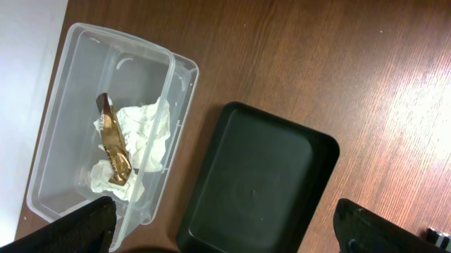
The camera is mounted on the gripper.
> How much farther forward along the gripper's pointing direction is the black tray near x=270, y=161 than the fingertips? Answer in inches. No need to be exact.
Approximately 10 in.
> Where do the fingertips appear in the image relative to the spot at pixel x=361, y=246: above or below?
Above.
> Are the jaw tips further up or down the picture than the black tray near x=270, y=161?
Down.
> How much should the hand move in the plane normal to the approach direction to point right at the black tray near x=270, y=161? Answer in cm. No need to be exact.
8 cm to the right, 14 cm down.
